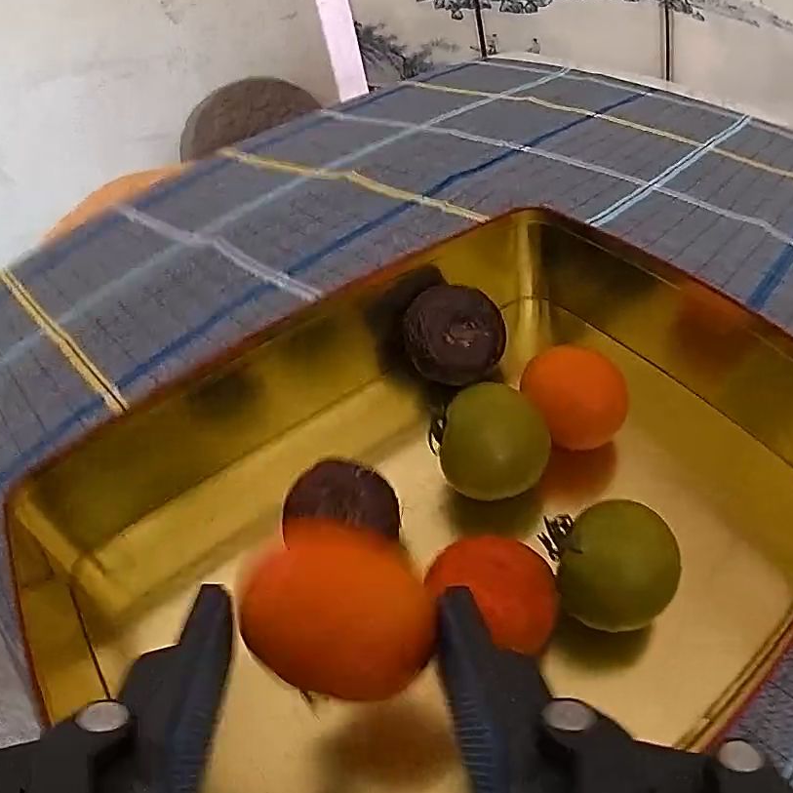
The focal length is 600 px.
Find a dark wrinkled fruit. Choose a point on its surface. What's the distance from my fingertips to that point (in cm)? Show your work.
Where the fingertips would meet: at (338, 614), depth ~ 12.9 cm
Dark wrinkled fruit: at (455, 334), depth ~ 21.8 cm
Ahead = object depth - fingertip depth = 21.8 - 12.9 = 8.9 cm
Right of the fingertips ~ 4.5 cm
Down from the fingertips ~ -7.9 cm
Total distance = sqrt(ahead**2 + right**2 + down**2) = sqrt(8.9**2 + 4.5**2 + (-7.9)**2) = 12.7 cm
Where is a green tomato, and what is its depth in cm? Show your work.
Position in the image: (493, 441)
Edge pixels: (486, 502), (506, 384)
Span in the image = sqrt((506 - 486)**2 + (502 - 384)**2) = 120 px
Physical span ~ 3.7 cm
Distance = focal length * physical span / span in the image = 600 * 3.7 / 120 = 18.5 cm
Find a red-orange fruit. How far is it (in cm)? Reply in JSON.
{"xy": [496, 585], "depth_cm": 14.2}
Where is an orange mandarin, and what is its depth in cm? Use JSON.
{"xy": [340, 622], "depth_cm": 9.6}
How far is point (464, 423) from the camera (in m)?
0.179
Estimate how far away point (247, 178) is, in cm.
43.0
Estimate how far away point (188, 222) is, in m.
0.397
